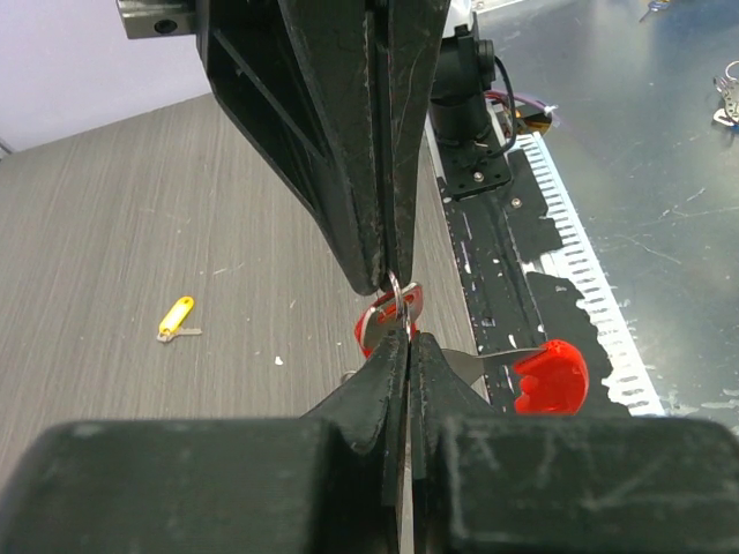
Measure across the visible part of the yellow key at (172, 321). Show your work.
Physical span: about 5.0 cm
Edges: (163, 336), (190, 296)
Span in pixels = sqrt((190 - 163)^2 + (336 - 296)^2) = 48 px
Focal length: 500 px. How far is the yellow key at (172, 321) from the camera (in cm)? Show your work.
Distance = focal length * physical span / span in pixels = 500 * 5.0 / 48 = 52.1 cm
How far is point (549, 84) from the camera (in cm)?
61.9
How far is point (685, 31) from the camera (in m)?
0.614
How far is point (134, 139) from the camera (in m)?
0.776
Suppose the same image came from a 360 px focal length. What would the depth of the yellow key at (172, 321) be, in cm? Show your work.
Distance = focal length * physical span / span in pixels = 360 * 5.0 / 48 = 37.5 cm
